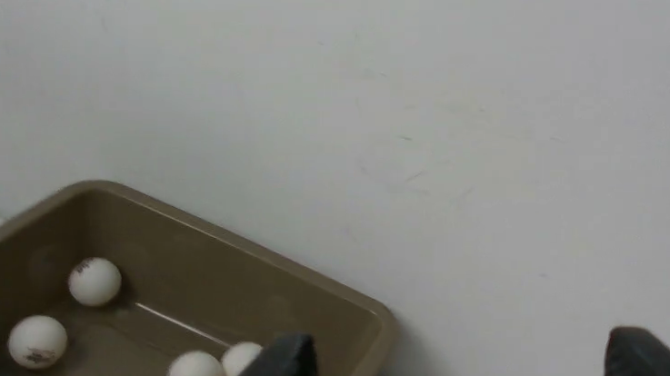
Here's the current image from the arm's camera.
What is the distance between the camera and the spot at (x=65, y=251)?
70.8 cm.
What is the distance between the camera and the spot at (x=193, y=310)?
72.9 cm.
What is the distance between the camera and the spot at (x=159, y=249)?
71.7 cm.
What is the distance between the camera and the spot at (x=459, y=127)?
57.1 cm.
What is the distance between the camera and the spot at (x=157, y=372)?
68.7 cm.
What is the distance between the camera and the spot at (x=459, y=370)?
68.7 cm.
